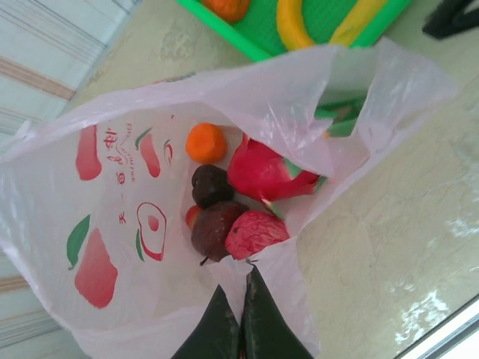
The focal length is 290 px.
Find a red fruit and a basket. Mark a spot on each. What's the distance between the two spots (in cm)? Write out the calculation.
Red fruit: at (257, 229), depth ≈ 31.9 cm
Basket: at (322, 11), depth ≈ 39.5 cm
Offset in the image plane ≈ 29.9 cm
Depth offset = 39.5 - 31.9 = 7.6 cm
Total distance = √(offset in the image plane² + depth offset²) = √(29.9² + 7.6²) = 30.9 cm
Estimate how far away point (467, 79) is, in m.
0.314
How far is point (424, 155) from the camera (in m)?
0.323
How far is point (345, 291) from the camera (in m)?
0.340
